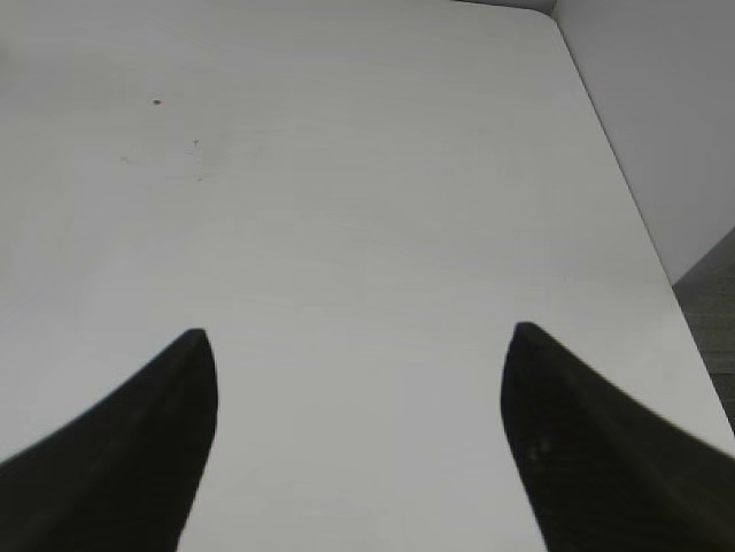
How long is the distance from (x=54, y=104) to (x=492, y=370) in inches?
15.26

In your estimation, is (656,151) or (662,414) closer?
(662,414)

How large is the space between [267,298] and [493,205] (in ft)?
0.640

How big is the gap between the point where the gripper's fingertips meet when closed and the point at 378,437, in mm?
219

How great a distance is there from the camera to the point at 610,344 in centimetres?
38.6

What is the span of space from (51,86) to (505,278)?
38.9cm

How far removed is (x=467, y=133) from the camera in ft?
1.623

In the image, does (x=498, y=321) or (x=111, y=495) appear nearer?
(x=111, y=495)

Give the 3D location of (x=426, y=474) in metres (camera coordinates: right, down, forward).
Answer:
(0.032, 0.123, 0.317)

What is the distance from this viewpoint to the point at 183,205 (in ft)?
1.328

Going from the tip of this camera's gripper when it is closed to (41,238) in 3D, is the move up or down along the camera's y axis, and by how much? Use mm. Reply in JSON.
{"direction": "up", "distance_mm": 36}

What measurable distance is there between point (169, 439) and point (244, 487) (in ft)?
0.751

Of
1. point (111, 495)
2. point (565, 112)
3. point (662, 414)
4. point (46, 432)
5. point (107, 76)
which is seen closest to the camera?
point (111, 495)

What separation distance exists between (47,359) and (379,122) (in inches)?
12.06

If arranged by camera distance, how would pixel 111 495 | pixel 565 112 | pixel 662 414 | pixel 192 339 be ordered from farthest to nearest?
pixel 565 112 > pixel 662 414 > pixel 192 339 > pixel 111 495

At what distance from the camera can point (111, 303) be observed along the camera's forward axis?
35.2 cm

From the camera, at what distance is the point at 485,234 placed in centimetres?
42.9

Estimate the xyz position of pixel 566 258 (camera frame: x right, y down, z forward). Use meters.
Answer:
(0.148, 0.002, 0.426)

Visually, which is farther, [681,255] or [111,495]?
[681,255]

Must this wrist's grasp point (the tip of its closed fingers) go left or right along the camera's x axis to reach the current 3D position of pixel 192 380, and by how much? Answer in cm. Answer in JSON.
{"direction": "left", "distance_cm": 3.1}

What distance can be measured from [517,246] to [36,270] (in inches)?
12.96

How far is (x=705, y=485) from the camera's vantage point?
6.6 cm

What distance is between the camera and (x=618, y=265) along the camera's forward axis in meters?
0.429

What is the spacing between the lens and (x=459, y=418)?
33.9 cm

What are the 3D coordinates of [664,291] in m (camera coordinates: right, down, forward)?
(0.218, 0.027, 0.420)

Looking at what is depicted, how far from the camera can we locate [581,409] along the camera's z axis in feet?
0.286

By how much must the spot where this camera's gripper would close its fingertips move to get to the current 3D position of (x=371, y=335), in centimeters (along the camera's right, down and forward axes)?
(0.2, 2.6, 24.3)
